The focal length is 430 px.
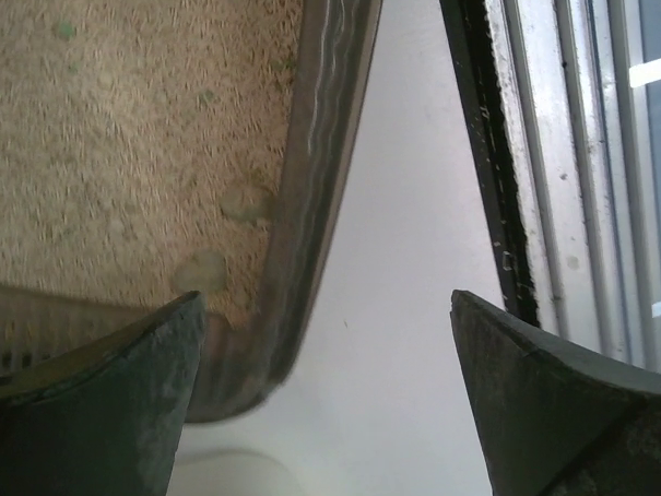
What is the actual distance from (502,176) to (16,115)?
11.60 inches

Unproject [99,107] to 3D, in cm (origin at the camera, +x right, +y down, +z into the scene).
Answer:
(-13.1, -8.0, 24.0)

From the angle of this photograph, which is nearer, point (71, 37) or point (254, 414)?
point (71, 37)

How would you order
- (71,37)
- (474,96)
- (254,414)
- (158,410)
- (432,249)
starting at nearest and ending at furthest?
1. (158,410)
2. (71,37)
3. (474,96)
4. (432,249)
5. (254,414)

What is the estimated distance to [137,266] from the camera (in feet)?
0.88

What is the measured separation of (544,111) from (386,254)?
0.13m

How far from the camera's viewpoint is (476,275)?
0.29 meters

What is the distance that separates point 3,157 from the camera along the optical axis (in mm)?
253

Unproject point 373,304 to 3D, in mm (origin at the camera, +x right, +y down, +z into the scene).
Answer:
(29, 39, 294)

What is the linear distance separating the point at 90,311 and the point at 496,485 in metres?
0.26

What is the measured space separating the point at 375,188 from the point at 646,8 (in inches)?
7.49

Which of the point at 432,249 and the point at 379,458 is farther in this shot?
the point at 379,458

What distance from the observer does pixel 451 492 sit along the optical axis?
13.36 inches

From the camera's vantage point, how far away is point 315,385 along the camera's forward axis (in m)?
0.31

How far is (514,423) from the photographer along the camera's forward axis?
3.88 inches

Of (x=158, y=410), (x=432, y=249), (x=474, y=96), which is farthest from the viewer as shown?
(x=432, y=249)

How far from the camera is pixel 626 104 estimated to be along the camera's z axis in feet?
0.86

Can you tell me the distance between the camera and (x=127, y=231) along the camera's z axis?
26.7 centimetres

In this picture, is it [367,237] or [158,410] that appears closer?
[158,410]

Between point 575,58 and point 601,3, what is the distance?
32 millimetres

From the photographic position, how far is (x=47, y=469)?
68 mm

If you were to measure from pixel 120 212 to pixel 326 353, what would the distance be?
0.541 ft

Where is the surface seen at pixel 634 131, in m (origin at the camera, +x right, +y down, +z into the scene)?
(0.193, -0.074, 0.267)
